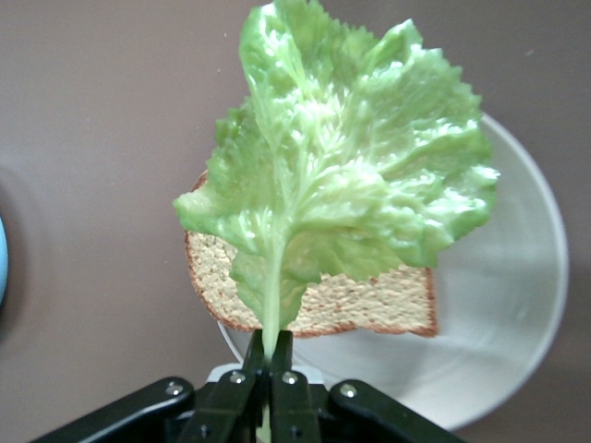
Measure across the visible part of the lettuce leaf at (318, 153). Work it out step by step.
Actual size ≈ 12.5 cm
Edges: (199, 233), (451, 65)
Size in pixels = √((451 - 199)² + (233 - 65)²) = 303 px
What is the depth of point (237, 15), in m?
0.250
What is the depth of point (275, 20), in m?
0.135
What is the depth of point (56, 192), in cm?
31.5
